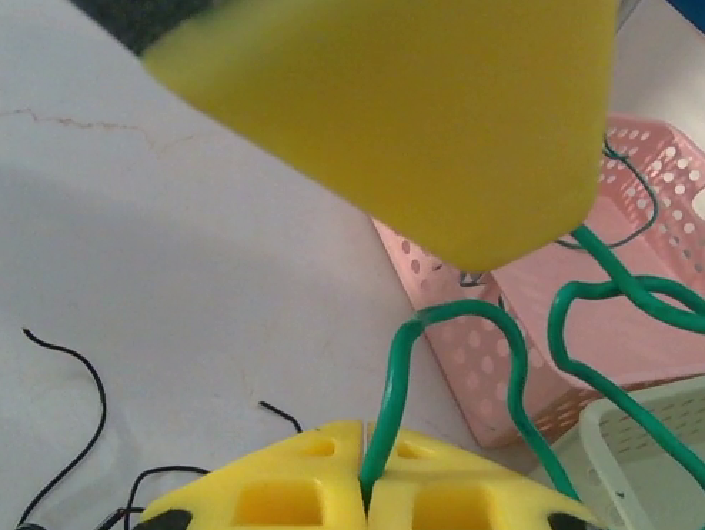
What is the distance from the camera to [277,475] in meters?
0.073

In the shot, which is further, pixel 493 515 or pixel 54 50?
pixel 54 50

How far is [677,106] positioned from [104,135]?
54.4 centimetres

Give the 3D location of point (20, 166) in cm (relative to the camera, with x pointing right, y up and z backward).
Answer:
(-17.8, 5.3, -30.0)

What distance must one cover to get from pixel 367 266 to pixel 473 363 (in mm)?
95

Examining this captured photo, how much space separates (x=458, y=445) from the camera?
283 mm

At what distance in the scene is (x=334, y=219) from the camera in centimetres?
36.1

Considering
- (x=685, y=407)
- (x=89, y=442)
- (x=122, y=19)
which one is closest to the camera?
(x=122, y=19)

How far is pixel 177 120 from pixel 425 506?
0.345m

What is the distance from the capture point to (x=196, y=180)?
340mm

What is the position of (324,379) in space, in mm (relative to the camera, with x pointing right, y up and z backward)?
(-14, -57, -280)

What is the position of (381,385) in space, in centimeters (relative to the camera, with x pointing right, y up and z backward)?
(1.5, -6.1, -29.0)

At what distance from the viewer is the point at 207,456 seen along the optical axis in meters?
0.236

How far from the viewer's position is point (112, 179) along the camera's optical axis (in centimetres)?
31.7

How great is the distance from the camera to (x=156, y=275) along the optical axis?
11.24 inches

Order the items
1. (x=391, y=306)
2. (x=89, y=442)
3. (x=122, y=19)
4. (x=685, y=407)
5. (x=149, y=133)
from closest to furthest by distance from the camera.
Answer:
(x=122, y=19), (x=89, y=442), (x=685, y=407), (x=391, y=306), (x=149, y=133)

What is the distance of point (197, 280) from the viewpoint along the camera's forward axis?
0.958ft

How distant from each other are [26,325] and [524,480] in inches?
9.35

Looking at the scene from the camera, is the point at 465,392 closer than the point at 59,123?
Yes

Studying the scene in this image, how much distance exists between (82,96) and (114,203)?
0.317 ft

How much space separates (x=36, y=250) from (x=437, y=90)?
0.280 m

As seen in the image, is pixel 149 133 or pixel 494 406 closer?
pixel 494 406

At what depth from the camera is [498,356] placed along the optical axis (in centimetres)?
25.9
